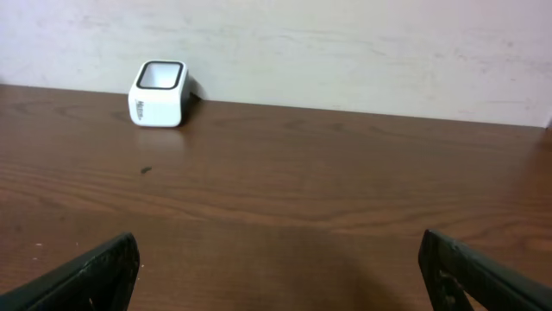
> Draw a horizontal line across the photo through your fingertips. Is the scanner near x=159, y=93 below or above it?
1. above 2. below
1. above
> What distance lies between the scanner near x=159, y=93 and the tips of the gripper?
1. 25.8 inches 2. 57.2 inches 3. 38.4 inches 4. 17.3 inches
4. 17.3 inches
